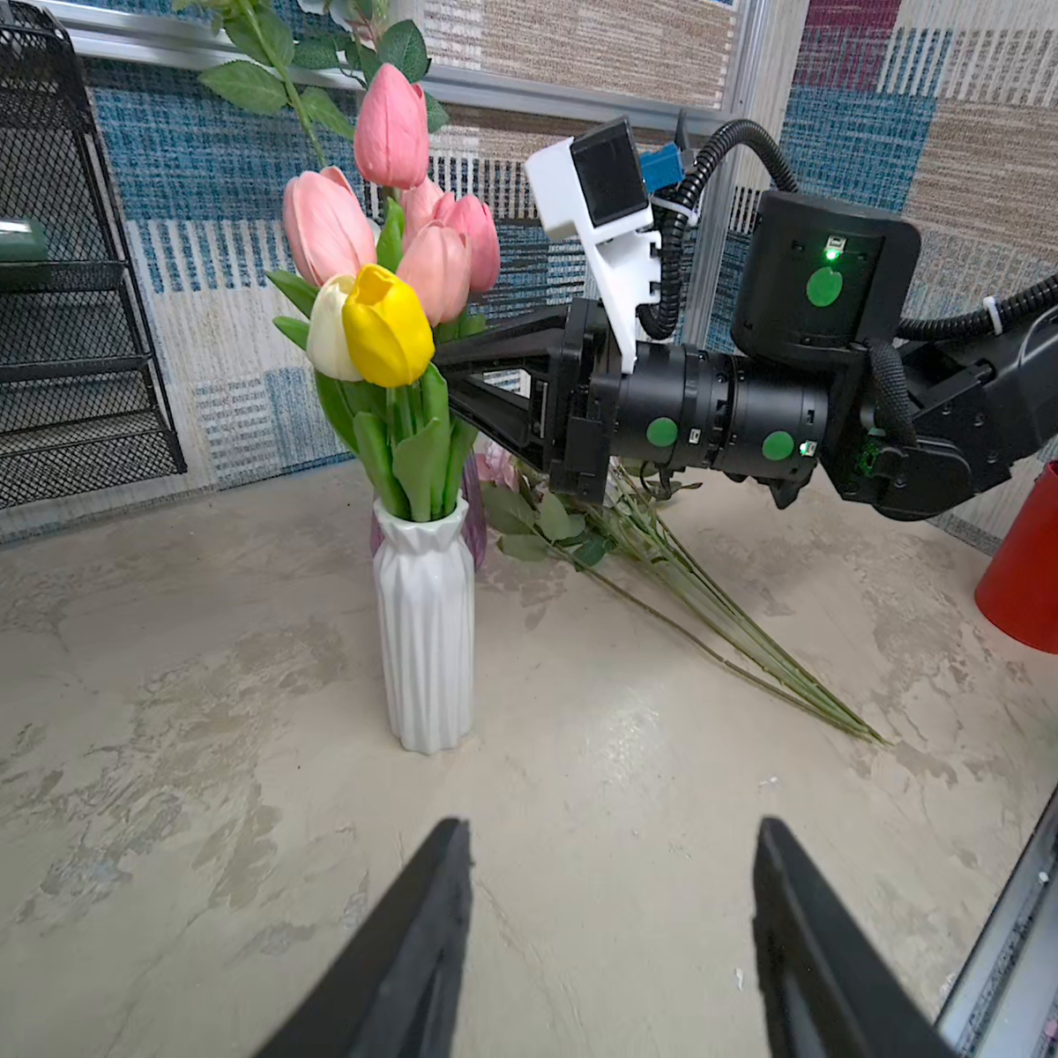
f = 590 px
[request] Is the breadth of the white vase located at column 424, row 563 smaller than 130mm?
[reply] yes
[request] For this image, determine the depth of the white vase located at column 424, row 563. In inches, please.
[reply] 13.4in
